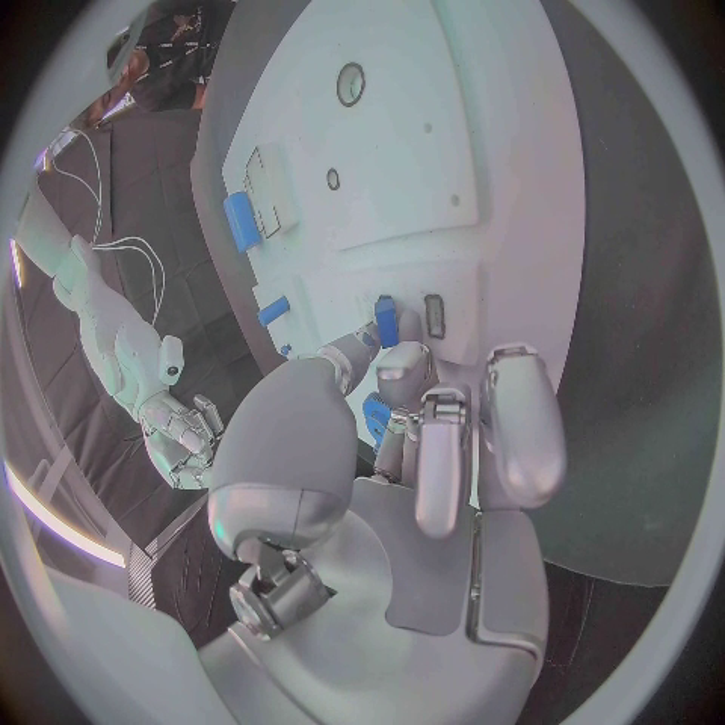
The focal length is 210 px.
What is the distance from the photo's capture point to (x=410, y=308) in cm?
12.8

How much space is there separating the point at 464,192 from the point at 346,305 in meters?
0.123

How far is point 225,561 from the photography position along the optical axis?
62.1cm

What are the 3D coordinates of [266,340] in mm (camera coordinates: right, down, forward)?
(-235, -47, 450)

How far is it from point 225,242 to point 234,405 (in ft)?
3.430

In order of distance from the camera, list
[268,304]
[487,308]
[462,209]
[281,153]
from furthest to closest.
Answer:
1. [268,304]
2. [281,153]
3. [487,308]
4. [462,209]

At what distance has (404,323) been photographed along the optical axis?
124 millimetres

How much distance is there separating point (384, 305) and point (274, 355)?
404mm

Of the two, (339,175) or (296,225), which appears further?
(296,225)

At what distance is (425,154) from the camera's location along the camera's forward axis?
0.076 metres

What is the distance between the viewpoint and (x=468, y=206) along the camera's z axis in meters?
0.076

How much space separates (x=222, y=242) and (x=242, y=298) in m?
0.119

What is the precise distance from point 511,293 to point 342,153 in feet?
0.393

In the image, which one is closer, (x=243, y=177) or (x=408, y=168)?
(x=408, y=168)

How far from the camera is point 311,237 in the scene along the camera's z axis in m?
0.167

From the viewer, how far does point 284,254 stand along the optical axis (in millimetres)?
211

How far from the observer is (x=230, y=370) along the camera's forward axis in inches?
42.08

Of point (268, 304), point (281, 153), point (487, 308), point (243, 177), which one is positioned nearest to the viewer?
point (487, 308)

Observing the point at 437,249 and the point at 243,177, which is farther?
the point at 243,177

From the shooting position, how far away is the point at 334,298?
187 mm

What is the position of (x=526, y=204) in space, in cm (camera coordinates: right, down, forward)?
(7.2, -5.7, 6.3)

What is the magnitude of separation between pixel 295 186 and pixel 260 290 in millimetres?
175

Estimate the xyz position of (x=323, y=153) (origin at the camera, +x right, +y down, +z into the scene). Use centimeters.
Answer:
(-2.9, -11.7, 11.0)
